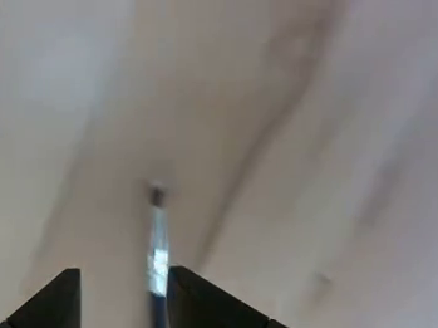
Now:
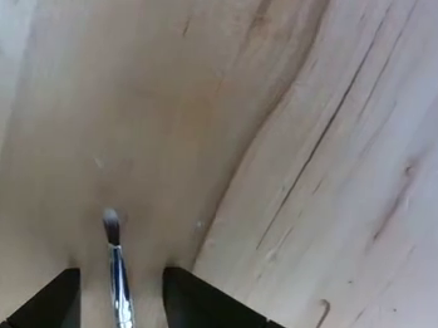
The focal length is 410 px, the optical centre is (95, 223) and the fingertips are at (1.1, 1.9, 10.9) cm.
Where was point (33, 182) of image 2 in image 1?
[102, 154]
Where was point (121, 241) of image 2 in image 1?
[161, 204]
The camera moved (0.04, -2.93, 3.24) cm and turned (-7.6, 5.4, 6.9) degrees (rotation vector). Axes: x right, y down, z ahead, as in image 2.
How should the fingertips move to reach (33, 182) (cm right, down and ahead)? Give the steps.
Same point in image 1: (102, 154)
Lens distortion: small
Corrected for the turn = (102, 154) rotated by (7.6, -5.4, -6.9) degrees = (51, 98)
Disparity in y = 98 - 182 = -84 px
Pixels from centre = 98 - 223 = -125 px
Depth = (focal length · move down - pixels from centre · move ahead) / disparity = (410 · (-2.93) - (-125) · 3.24) / (-84) = (-1201.3 - (-405)) / (-84) = -796.3 / (-84) = 9.5 cm
Right of the camera = (x - centre x) · depth / focal length = (33 - 95) · 9.5 / 410 = -1.4 cm
Down from the camera = (y - centre y) · depth / focal length = (182 - 223) · 9.5 / 410 = -0.9 cm
From the fingertips = (right, down, depth) - fingertips = (-1.4, -0.9, 9.5) - (1.1, 1.9, 10.9) = (-2.5, -2.8, -1.4) cm
Between the fingers? no
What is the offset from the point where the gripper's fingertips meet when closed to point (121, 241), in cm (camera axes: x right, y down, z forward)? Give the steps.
Same point in image 1: (161, 204)
Lens distortion: small
Corrected for the turn = (161, 204) rotated by (7.6, -5.4, -6.9) degrees = (117, 144)
Disparity in y = 144 - 241 = -97 px
Pixels from centre = 144 - 223 = -79 px
Depth = (focal length · move down - pixels from centre · move ahead) / disparity = (410 · (-2.93) - (-79) · 3.24) / (-97) = (-1201.3 - (-255.96)) / (-97) = -945.34 / (-97) = 9.7 cm
Right of the camera = (x - centre x) · depth / focal length = (121 - 95) · 9.7 / 410 = 0.6 cm
Down from the camera = (y - centre y) · depth / focal length = (241 - 223) · 9.7 / 410 = 0.4 cm
From the fingertips = (right, down, depth) - fingertips = (0.6, 0.4, 9.7) - (1.1, 1.9, 10.9) = (-0.5, -1.5, -1.2) cm
Between the fingers? maybe
